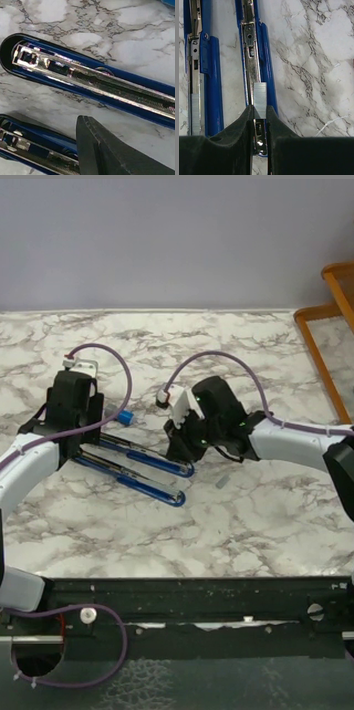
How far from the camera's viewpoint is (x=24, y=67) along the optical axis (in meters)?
0.20

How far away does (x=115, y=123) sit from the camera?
0.23 meters

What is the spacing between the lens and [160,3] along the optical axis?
223mm

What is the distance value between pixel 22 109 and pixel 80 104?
0.136 ft

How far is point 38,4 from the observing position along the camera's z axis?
224mm

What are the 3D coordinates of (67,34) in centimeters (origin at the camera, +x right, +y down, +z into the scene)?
(-1.5, -3.6, 22.5)

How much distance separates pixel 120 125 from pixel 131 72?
0.04 meters

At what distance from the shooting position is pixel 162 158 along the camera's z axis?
0.760 ft

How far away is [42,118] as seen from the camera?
0.756 ft

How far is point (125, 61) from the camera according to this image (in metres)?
0.23

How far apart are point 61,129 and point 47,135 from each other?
2.2 centimetres

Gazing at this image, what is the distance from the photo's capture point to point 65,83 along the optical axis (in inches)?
8.15

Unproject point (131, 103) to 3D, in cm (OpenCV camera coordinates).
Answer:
(2.6, 1.0, 20.7)

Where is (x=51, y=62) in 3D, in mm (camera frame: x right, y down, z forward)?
(-23, -16, 203)

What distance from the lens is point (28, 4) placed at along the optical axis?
224mm

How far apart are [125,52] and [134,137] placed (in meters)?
0.06
